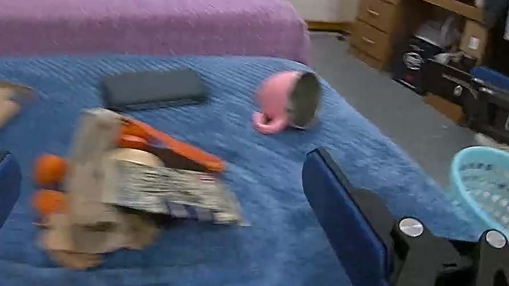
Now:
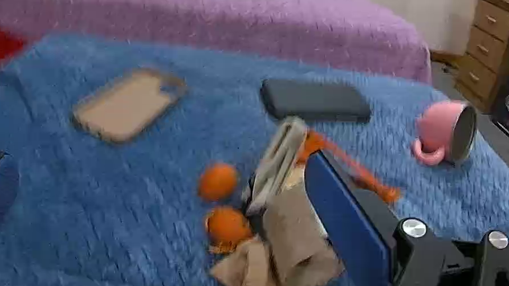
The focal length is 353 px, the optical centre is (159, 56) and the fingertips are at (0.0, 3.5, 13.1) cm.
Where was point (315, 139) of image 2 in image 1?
[128, 123]
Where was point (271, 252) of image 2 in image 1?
[70, 221]
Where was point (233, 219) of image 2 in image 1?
[57, 199]
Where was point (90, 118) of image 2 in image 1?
out of view
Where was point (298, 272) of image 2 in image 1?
[101, 236]
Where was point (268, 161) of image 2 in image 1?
[74, 149]
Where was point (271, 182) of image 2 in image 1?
[78, 166]
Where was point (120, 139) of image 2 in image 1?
out of view
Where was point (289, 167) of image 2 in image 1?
[101, 152]
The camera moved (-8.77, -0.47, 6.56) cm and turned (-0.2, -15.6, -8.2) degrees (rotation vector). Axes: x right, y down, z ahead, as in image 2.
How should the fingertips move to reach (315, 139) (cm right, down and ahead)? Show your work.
In image 1: (128, 123)
Lens distortion: too large to triangulate
Estimated depth: about 30.0 cm
Right of the camera: about 14.6 cm
Down from the camera: about 7.7 cm
From the fingertips = (right, down, depth) - fingertips = (14.6, 7.7, 30.0) - (0.0, 3.5, 13.1) = (14.6, 4.2, 16.9) cm
Between the fingers? no
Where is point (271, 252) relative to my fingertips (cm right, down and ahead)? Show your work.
In image 1: (70, 221)
Lens distortion: too large to triangulate
Estimated depth: about 18.8 cm
Right of the camera: about 7.0 cm
Down from the camera: about 12.3 cm
From the fingertips = (right, down, depth) - fingertips = (7.0, 12.3, 18.8) - (0.0, 3.5, 13.1) = (7.0, 8.8, 5.7) cm
Between the fingers? no
